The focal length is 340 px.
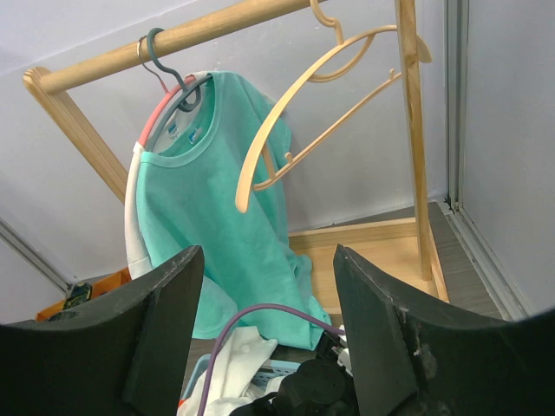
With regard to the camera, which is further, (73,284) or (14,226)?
(73,284)

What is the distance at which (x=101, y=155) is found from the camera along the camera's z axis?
0.59m

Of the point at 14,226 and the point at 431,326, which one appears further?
the point at 14,226

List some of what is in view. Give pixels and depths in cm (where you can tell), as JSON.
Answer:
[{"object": "white garment", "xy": [134, 209], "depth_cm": 41.8}, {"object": "grey hanger", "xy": [184, 94]}, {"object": "t-shirt", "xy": [218, 217], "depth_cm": 52.9}]

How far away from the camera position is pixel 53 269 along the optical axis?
1.07m

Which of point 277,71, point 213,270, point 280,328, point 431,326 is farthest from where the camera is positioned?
point 277,71

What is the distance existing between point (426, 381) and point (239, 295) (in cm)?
56.8

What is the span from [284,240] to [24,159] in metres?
0.67

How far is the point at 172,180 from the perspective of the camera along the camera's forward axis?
443mm

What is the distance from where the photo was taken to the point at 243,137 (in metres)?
0.60

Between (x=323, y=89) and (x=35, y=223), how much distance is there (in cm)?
86.3

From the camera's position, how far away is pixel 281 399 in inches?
15.40

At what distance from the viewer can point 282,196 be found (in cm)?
72.6

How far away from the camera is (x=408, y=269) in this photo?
71.4 centimetres

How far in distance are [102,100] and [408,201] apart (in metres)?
0.77

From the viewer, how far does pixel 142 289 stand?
0.306 feet

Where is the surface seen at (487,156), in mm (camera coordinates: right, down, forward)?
(408, -105, 640)

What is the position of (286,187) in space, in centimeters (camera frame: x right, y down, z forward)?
(3.5, -6.2, 86.7)
